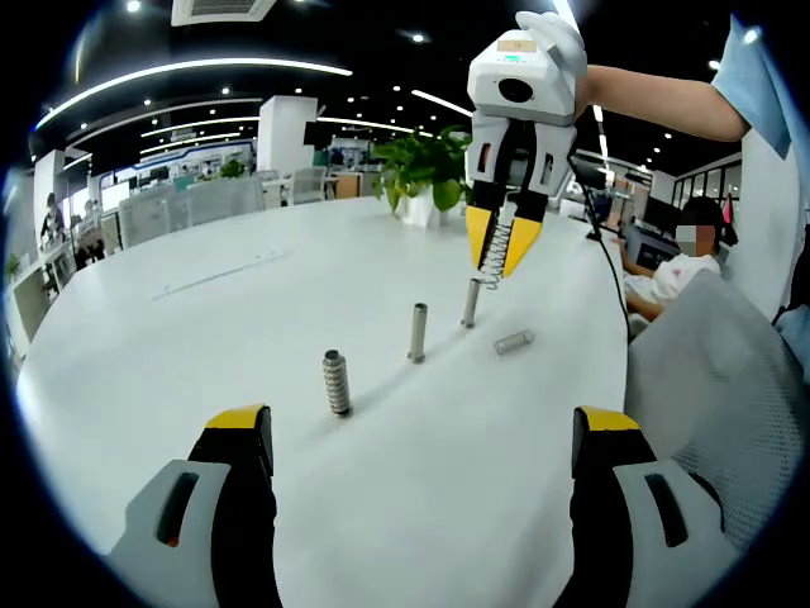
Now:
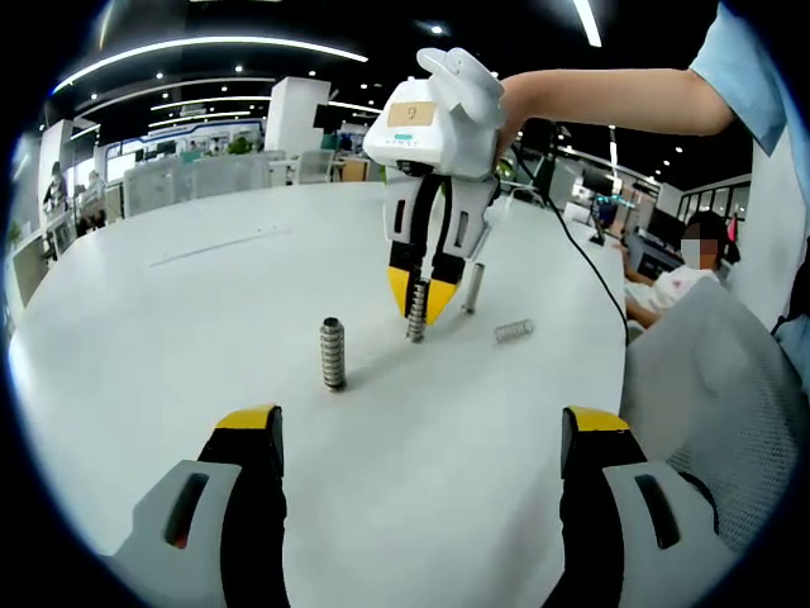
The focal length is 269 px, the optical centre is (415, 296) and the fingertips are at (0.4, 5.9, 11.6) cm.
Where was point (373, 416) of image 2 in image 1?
[380, 438]
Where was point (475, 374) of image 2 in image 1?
[477, 389]
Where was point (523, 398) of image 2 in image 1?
[526, 408]
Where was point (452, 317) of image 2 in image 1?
[453, 333]
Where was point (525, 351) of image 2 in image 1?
[527, 361]
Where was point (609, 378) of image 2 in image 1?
[611, 379]
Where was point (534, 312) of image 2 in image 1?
[534, 320]
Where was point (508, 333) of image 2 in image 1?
[508, 345]
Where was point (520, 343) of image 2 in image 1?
[522, 353]
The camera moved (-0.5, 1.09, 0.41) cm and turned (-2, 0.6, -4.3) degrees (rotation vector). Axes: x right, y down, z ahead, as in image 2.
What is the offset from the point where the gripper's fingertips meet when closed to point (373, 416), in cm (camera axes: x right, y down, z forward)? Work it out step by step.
In image 1: (380, 438)
Lens distortion: too large to triangulate
Estimated depth ≈ 16.7 cm
Right of the camera ≈ -2.8 cm
Down from the camera ≈ 8.1 cm
Offset = (right, down, depth) − fingertips = (-2.8, 8.1, 16.7) − (0.4, 5.9, 11.6) = (-3.2, 2.2, 5.1) cm
Between the fingers? no
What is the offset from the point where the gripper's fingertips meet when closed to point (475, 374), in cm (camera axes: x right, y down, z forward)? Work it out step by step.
In image 1: (477, 389)
Lens distortion: small
Corrected for the turn = (477, 389) rotated by (2, -0.6, 4.3) degrees = (467, 383)
Disparity in y = 383 − 374 = 9 px, too small to triangulate
Estimated depth ≈ 21.7 cm
Right of the camera ≈ 5.0 cm
Down from the camera ≈ 6.6 cm
Offset = (right, down, depth) − fingertips = (5.0, 6.6, 21.7) − (0.4, 5.9, 11.6) = (4.6, 0.7, 10.1) cm
Between the fingers? no
